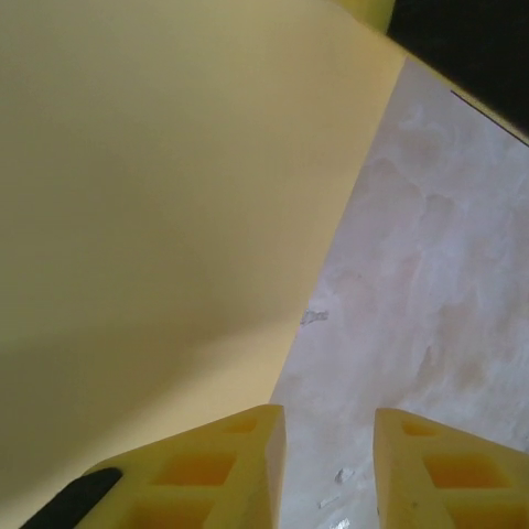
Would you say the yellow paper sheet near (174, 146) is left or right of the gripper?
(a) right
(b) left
(b) left

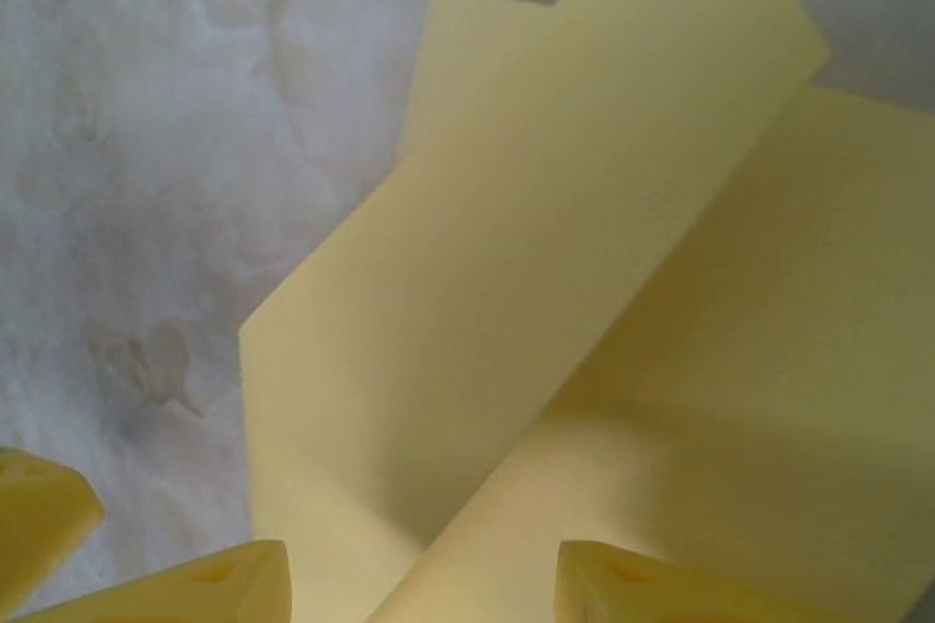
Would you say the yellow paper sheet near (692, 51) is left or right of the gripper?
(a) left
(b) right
(b) right

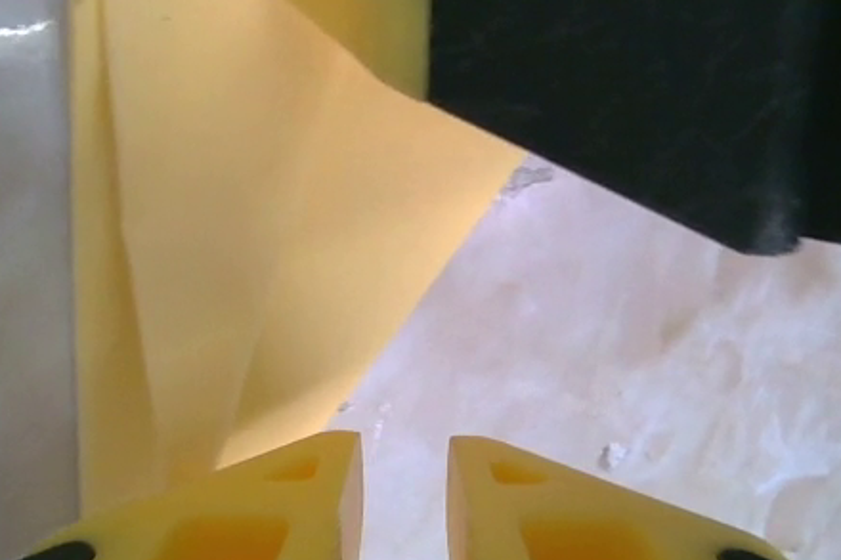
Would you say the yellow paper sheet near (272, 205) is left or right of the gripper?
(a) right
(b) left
(b) left

